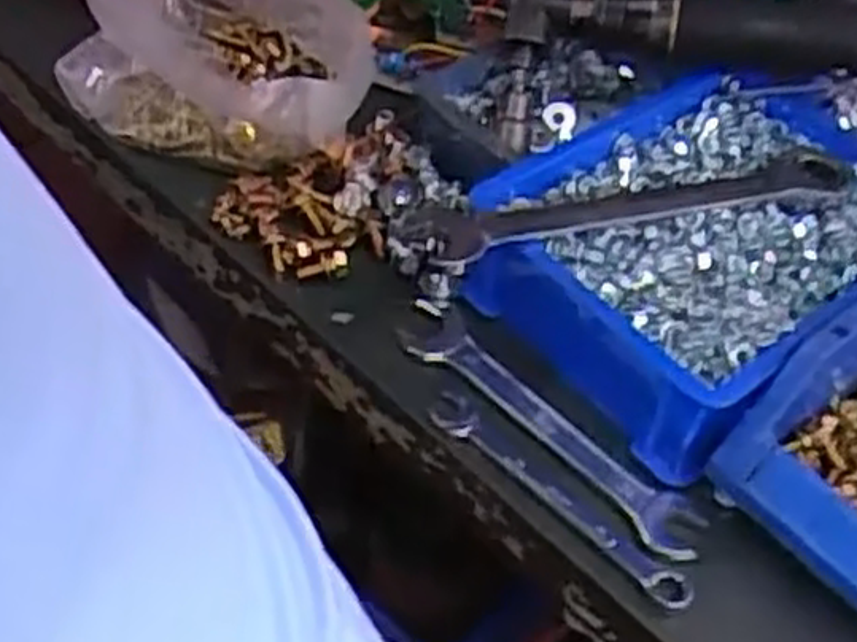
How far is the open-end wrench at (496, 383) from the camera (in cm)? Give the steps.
Opposite edges: (419, 326), (698, 554)
Physical size parallel to the image plane ~ 15.7 cm
Size in pixels = sqrt((698 - 419)**2 + (554 - 326)**2) = 360 px
Focal length ~ 1150 px
Distance = focal length * physical size / size in pixels = 1150 * 15.7 / 360 = 50.2 cm
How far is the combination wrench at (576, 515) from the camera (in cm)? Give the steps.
Opposite edges: (440, 399), (690, 604)
Physical size parallel to the image plane ~ 13.3 cm
Size in pixels = sqrt((690 - 440)**2 + (604 - 399)**2) = 323 px
Distance = focal length * physical size / size in pixels = 1150 * 13.3 / 323 = 47.4 cm
